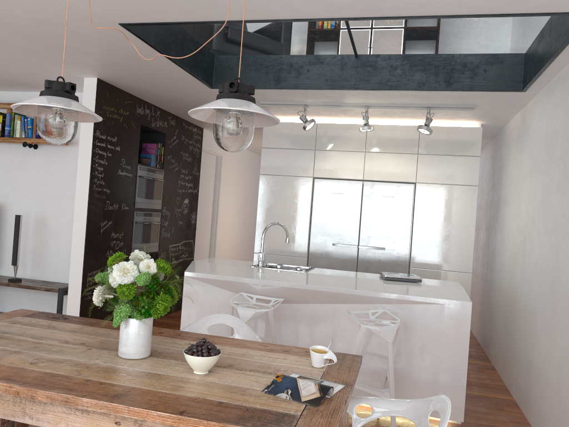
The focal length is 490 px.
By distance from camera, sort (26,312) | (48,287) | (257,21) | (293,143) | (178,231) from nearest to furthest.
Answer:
(26,312) < (257,21) < (48,287) < (293,143) < (178,231)

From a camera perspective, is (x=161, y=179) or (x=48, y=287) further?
(x=161, y=179)

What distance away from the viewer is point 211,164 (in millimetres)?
7548

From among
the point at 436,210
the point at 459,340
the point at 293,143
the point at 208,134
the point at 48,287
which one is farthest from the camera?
the point at 208,134

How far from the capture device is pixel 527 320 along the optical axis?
382cm

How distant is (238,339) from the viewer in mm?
2456

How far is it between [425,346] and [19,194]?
14.7ft

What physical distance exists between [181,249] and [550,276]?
450 cm

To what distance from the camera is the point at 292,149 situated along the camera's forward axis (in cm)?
565

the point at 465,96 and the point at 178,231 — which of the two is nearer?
the point at 465,96

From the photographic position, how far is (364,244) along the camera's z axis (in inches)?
214

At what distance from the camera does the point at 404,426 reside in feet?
11.0

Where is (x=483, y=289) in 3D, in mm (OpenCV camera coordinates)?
(2407, 919, 5972)

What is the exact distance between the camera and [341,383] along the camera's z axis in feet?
6.24

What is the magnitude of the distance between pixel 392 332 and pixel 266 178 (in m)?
2.94

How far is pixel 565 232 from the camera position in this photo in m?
3.06

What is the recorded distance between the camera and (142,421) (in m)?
1.59

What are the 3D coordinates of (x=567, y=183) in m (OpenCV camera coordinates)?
(1.78, -0.19, 3.10)

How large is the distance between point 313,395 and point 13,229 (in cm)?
478

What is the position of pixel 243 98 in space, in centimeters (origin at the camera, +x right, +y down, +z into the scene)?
(-16, -45, 193)

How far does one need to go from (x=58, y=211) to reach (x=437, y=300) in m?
3.97

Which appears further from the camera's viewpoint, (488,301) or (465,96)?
(488,301)

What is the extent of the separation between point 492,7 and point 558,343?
204 centimetres
